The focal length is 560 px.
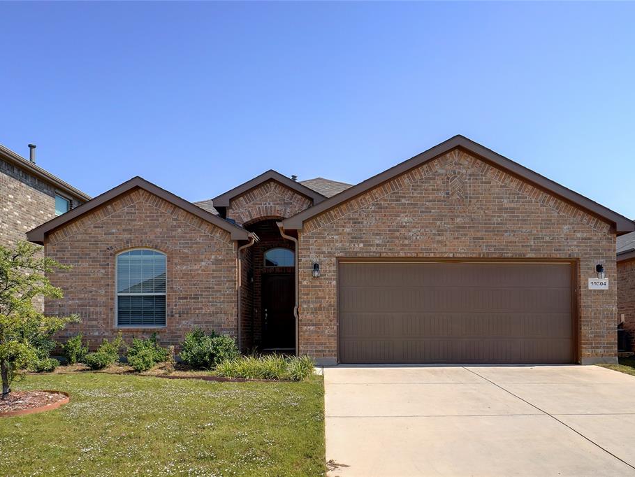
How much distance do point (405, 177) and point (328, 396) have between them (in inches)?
228

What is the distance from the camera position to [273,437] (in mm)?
6572

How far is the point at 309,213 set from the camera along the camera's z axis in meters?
12.6

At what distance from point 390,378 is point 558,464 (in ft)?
16.9

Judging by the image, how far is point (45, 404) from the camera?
8.09m

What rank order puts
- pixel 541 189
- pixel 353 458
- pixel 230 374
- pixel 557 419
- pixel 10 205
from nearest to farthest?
pixel 353 458 < pixel 557 419 < pixel 230 374 < pixel 541 189 < pixel 10 205

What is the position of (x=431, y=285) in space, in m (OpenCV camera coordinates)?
(2.66, 1.08, 12.99)

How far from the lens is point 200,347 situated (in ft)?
38.9

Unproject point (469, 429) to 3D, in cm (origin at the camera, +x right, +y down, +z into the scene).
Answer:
(200, 250, 730)

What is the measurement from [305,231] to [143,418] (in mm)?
6269

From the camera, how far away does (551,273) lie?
13136mm

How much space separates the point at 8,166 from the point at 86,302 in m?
7.25

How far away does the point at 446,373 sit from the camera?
11.5m

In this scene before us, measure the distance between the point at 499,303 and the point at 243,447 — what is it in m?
8.53

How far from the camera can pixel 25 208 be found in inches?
729

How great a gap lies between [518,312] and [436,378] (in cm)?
334

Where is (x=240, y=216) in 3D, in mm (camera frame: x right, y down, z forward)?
(-2230, -639, 16244)

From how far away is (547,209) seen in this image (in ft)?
42.6

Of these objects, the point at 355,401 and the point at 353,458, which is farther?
the point at 355,401

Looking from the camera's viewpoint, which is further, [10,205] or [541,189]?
[10,205]

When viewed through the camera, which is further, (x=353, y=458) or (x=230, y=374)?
(x=230, y=374)

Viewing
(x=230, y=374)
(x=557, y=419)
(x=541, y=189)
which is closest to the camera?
(x=557, y=419)

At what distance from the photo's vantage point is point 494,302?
1303cm
